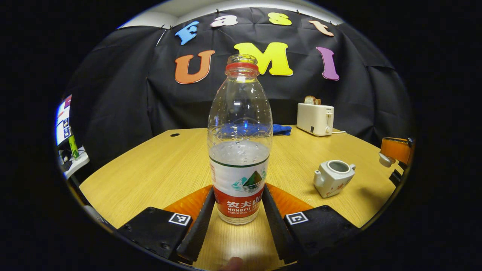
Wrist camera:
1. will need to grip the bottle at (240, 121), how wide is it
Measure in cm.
5.5
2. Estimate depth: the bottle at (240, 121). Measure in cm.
8.8
